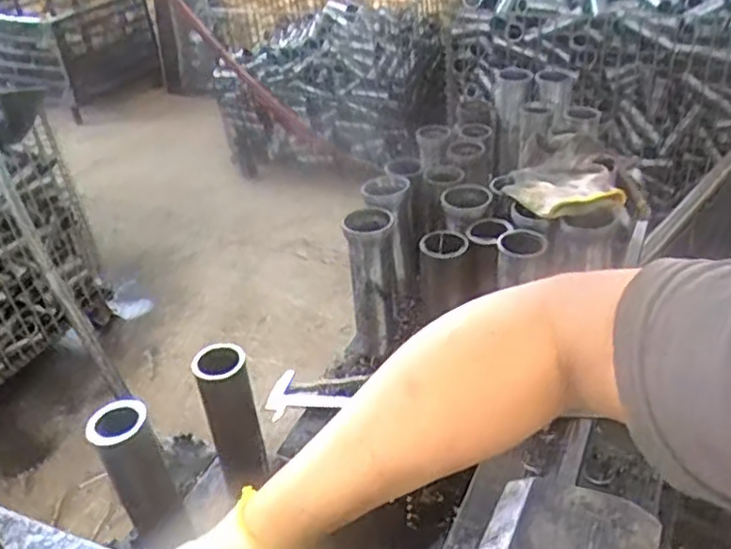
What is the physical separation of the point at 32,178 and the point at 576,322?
6.290 ft

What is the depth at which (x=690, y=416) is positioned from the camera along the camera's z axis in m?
0.304

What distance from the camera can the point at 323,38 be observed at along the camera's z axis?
2475 millimetres

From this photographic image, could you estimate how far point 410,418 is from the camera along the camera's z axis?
38.2 cm

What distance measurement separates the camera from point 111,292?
226.3 centimetres

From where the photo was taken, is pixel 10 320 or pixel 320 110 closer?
pixel 10 320

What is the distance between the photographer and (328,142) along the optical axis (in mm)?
2681

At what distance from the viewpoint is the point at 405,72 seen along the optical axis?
2.385 metres

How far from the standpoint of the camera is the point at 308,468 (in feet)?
1.241

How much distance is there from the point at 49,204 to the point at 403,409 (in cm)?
190.9

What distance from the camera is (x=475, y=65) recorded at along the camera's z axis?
2.217m

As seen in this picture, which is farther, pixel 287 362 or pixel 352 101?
pixel 352 101

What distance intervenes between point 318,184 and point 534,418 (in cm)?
255.5

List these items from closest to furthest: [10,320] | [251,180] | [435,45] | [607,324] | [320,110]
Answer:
1. [607,324]
2. [10,320]
3. [435,45]
4. [320,110]
5. [251,180]

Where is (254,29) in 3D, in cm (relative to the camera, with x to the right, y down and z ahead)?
(-44.4, -98.4, 277.4)

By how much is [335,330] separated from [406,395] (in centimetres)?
196.3

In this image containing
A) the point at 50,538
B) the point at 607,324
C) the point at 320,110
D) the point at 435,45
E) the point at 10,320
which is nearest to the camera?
the point at 607,324

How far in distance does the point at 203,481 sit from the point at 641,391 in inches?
19.78

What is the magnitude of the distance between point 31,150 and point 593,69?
5.345 feet

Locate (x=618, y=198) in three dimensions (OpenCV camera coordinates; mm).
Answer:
(279, -84, 759)

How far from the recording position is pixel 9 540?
0.596 metres

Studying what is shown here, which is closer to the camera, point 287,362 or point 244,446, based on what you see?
point 244,446

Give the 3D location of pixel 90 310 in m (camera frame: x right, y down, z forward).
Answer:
(-0.913, 0.119, 2.301)
